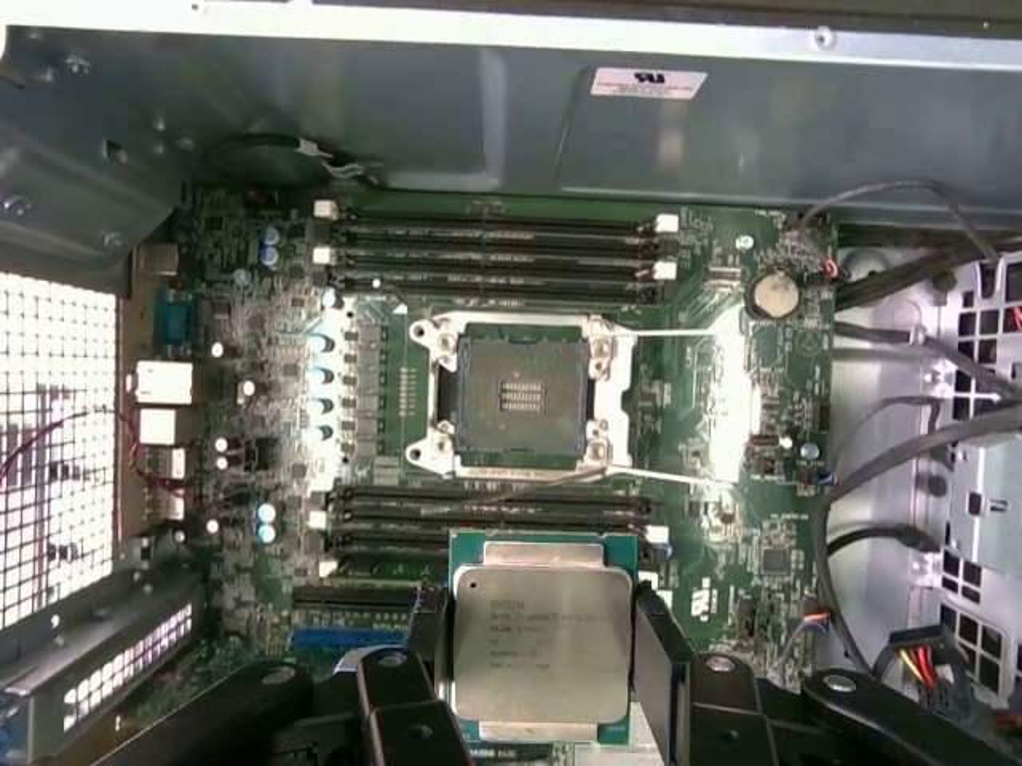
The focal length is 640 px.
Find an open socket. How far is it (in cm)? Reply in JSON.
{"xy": [514, 394], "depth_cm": 28.8}
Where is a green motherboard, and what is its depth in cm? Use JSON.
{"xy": [719, 415], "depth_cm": 29.1}
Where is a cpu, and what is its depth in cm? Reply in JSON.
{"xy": [535, 647], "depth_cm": 15.0}
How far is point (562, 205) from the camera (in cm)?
28.8
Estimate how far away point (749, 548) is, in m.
0.29
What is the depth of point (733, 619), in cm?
29.4
